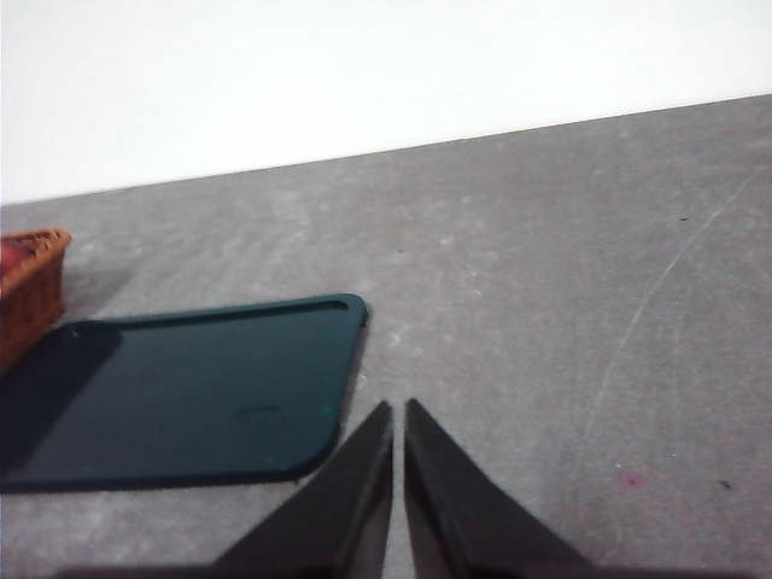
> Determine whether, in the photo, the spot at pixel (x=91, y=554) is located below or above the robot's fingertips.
below
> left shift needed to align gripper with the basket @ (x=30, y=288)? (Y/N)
Y
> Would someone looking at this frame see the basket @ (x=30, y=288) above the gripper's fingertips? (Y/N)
Y
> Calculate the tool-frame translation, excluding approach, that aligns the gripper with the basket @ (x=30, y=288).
287 mm left, 84 mm down
